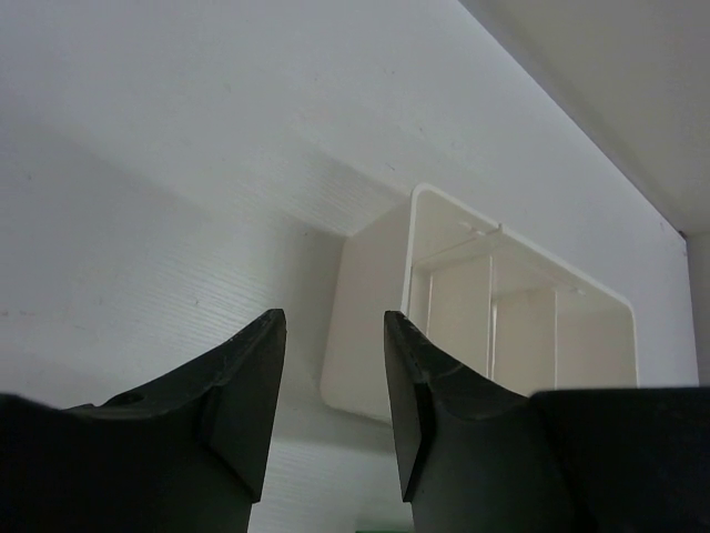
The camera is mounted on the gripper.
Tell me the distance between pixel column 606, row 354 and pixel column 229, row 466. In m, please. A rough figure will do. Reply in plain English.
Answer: It comes to 0.41 m.
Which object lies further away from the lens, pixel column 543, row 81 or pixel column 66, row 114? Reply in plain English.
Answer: It would be pixel column 543, row 81.
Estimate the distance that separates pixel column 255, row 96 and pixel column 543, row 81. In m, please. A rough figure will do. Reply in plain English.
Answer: Somewhere around 0.45 m.
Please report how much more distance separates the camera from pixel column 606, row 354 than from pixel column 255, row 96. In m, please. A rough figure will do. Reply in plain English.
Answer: Close to 0.09 m.
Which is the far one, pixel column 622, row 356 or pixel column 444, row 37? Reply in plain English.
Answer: Pixel column 444, row 37 is deeper.
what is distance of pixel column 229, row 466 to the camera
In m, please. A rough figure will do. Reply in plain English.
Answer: Estimated at 0.08 m.
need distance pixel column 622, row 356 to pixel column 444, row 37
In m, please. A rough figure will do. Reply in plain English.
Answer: It comes to 0.37 m.
